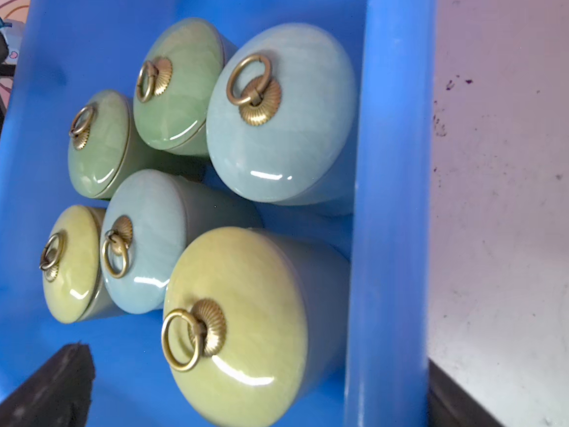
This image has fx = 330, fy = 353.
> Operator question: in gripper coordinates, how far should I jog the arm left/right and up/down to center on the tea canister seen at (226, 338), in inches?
The gripper should go 0.4 in left and 1.0 in down.
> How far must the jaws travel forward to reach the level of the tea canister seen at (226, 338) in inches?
I'd say 1.1 in.
